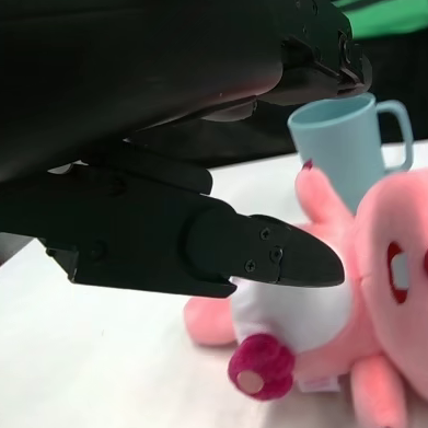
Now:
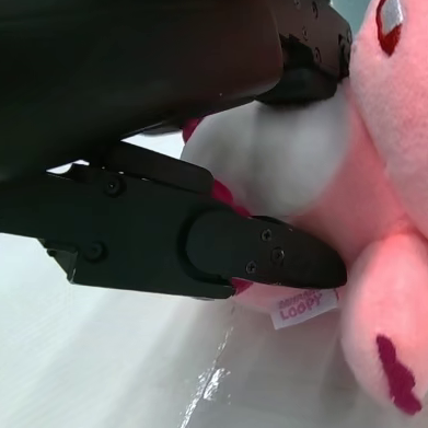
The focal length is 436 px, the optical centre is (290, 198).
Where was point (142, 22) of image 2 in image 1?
on the gripper
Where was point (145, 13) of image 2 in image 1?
on the gripper
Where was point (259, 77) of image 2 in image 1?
on the gripper
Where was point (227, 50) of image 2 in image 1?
on the gripper
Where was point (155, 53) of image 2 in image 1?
on the gripper
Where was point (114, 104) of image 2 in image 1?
on the gripper
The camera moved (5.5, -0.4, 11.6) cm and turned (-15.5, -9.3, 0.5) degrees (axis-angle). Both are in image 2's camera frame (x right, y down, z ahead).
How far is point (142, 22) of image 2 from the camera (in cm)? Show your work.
Same point in image 1: it moves with the camera, so can't triangulate
Estimated depth ≈ 6.5 cm
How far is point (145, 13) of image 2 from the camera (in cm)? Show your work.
Same point in image 1: it moves with the camera, so can't triangulate
Estimated depth ≈ 6.5 cm
